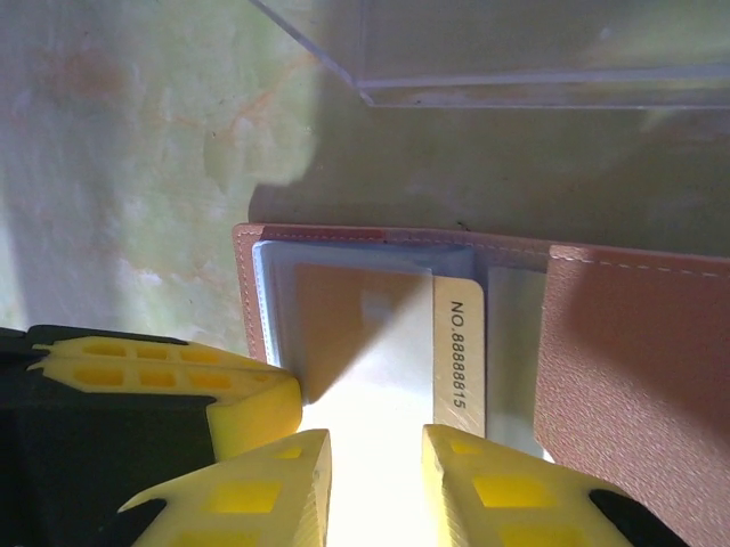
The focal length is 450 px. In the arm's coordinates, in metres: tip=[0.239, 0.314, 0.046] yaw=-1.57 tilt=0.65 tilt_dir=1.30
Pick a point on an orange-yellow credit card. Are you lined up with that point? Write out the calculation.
Orange-yellow credit card: pixel (456, 342)
Spot straight below the gripper: (420, 408)
Error right in the image ≈ 0.010 m
Error up in the image ≈ 0.019 m
Image right, in the arm's axes = (cos(yaw), sin(yaw)) = (cos(-1.57), sin(-1.57)) = (0.001, -1.000)
Image up, in the arm's axes = (-sin(yaw), cos(yaw)) = (1.000, 0.001)
Move = error right · image right + error up · image up = 0.010 · (0.001, -1.000) + 0.019 · (1.000, 0.001) = (0.019, -0.010) m
Goal = tip + move = (0.239, 0.314) + (0.019, -0.010) = (0.258, 0.304) m
Length of the move = √(0.019² + (-0.010)²) = 0.021 m
Lined up (within 0.02 m)? 0.021 ≥ 0.02, so no
